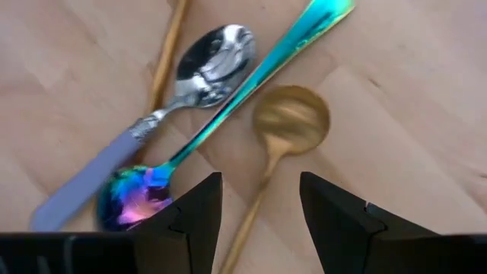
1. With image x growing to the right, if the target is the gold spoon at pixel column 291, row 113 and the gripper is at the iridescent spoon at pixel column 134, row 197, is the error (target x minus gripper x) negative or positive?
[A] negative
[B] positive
B
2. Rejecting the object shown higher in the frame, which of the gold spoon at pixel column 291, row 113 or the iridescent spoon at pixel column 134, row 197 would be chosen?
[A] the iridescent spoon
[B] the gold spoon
A
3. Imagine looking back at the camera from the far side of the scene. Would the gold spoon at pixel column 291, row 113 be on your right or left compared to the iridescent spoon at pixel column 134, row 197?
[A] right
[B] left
B
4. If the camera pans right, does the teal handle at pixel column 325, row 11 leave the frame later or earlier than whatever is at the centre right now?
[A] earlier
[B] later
B
